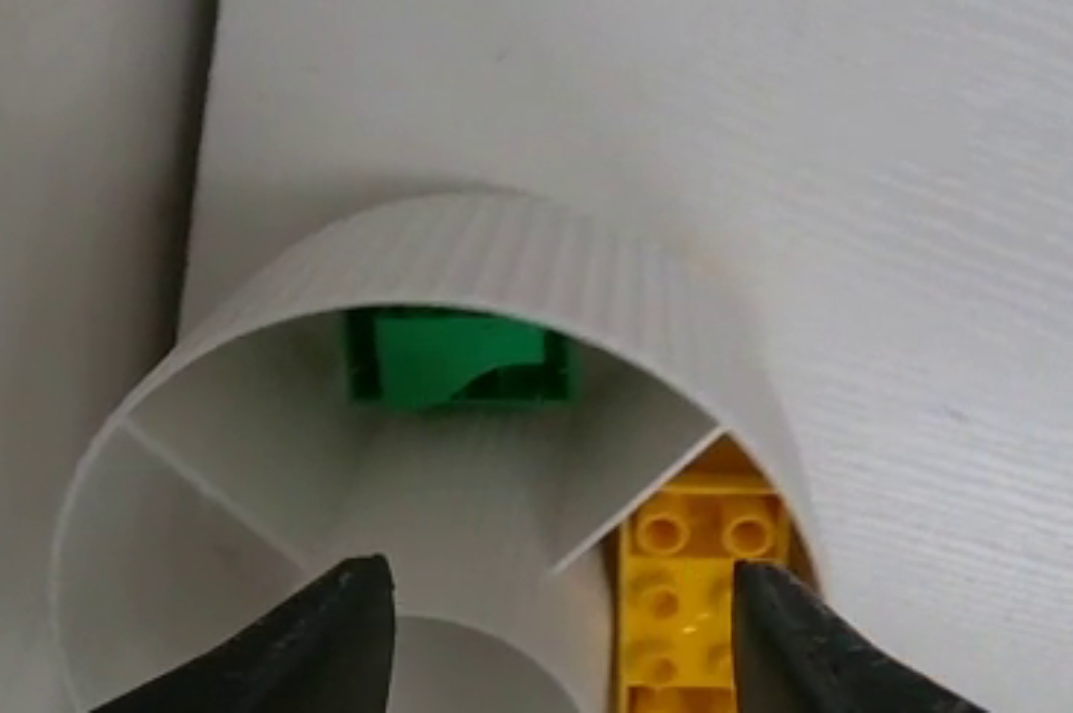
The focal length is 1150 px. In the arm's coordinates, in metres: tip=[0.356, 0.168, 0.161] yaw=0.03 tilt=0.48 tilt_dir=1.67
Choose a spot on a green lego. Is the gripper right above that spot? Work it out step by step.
Green lego: pixel (410, 355)
Where the gripper would land: (586, 358)
Offset right in the image ~ -0.034 m
Offset up in the image ~ 0.005 m
Image right, in the arm's axes = (cos(yaw), sin(yaw)) = (cos(0.03), sin(0.03)) = (1.000, 0.030)
Image up, in the arm's axes = (-sin(yaw), cos(yaw)) = (-0.030, 1.000)
Move = offset right * image right + offset up * image up = -0.034 * (1.000, 0.030) + 0.005 * (-0.030, 1.000) = (-0.034, 0.004) m
Target = tip + move = (0.356, 0.168) + (-0.034, 0.004) = (0.322, 0.172) m
Length of the move = sqrt((-0.034)**2 + 0.004**2) = 0.034 m
Lined up (within 0.02 m)? 0.034 >= 0.02, so no
